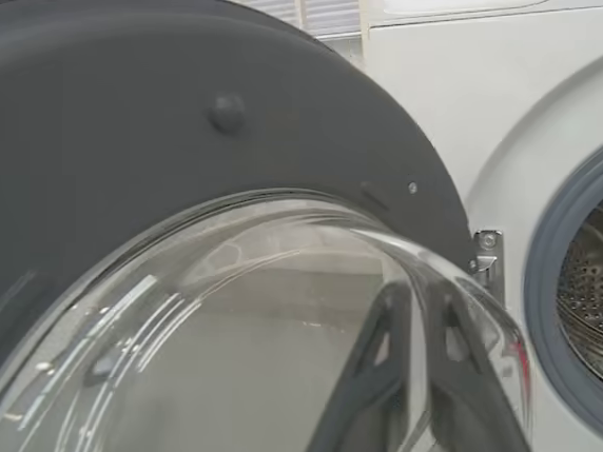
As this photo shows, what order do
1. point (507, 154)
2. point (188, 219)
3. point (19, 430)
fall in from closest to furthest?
point (19, 430) → point (188, 219) → point (507, 154)

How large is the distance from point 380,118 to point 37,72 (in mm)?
177

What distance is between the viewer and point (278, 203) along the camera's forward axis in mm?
262

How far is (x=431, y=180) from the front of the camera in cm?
35.5

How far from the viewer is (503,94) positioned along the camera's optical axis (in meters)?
0.40

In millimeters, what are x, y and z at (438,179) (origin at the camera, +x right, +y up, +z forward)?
(97, 33, 361)

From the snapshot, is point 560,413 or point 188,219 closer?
point 188,219

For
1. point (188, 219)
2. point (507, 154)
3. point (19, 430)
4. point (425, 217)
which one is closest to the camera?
point (19, 430)

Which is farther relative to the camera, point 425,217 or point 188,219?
point 425,217

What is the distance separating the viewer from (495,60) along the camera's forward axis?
399 millimetres

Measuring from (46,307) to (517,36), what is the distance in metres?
0.36

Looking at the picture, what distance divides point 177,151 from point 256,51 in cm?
6.2

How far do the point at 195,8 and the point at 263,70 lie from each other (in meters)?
0.04

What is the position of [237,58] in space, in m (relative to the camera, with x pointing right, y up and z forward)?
(-0.027, 0.074, 0.245)

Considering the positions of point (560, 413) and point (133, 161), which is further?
point (560, 413)

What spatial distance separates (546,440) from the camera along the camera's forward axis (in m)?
0.47

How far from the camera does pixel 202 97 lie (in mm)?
235

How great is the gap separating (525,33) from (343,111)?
7.81 inches

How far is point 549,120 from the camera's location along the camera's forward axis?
0.40 metres

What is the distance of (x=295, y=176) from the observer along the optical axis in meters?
0.27

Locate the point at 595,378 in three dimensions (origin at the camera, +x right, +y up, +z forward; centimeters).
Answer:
(31.2, -16.7, 49.5)

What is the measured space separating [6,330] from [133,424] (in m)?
0.05

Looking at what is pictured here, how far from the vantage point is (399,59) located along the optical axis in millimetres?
441
